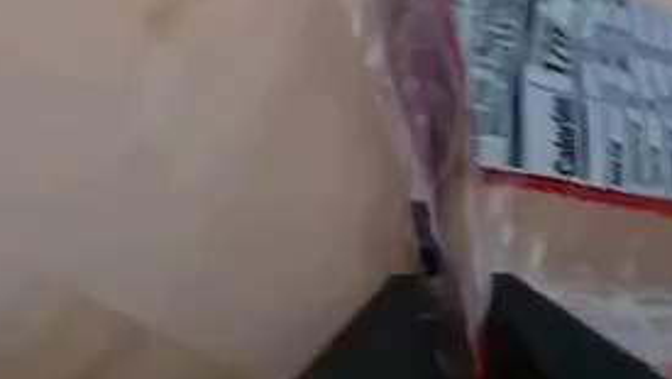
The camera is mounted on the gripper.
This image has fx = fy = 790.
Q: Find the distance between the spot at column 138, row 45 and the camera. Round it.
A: 9 cm
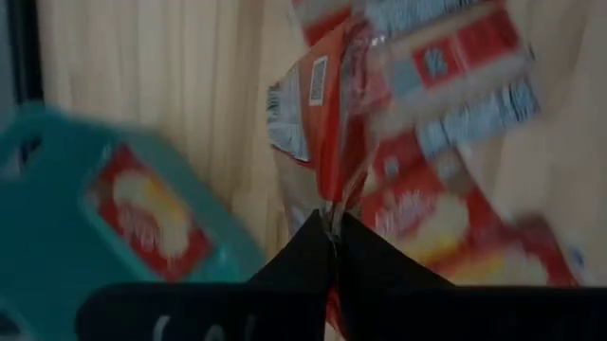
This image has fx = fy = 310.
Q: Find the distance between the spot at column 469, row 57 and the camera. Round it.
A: 28 cm
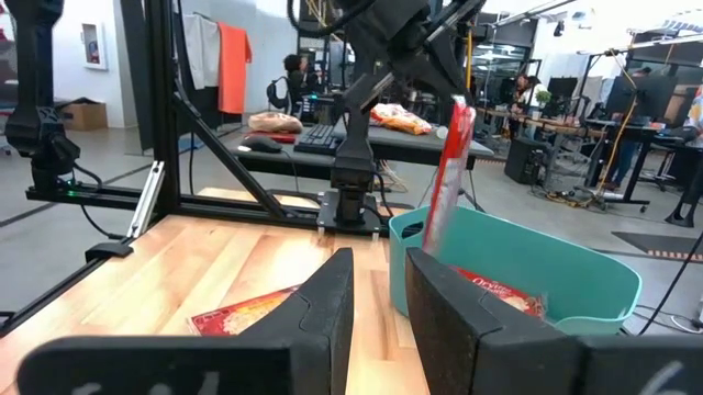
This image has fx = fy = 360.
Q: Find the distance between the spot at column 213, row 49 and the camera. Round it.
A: 436 cm
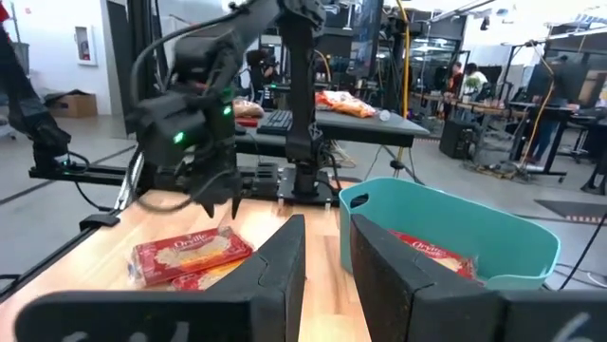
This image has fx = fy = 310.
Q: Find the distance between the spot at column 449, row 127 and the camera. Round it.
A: 472 cm
